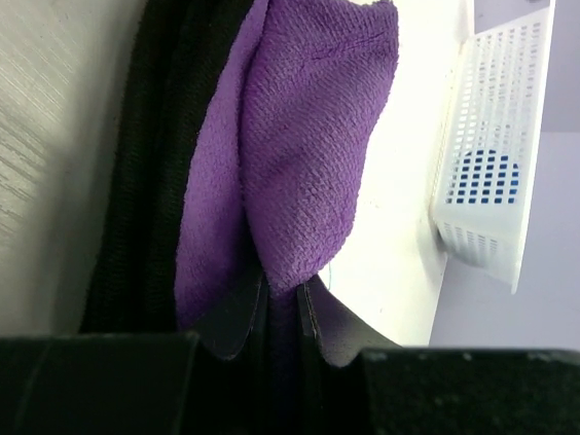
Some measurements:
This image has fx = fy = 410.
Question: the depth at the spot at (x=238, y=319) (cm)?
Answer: 8.9 cm.

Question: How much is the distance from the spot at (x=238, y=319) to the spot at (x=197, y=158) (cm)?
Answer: 4.5 cm.

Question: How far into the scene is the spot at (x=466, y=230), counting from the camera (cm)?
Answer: 47.6 cm.

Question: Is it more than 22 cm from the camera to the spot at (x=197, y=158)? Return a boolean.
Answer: False

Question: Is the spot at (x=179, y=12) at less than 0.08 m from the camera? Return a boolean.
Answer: False

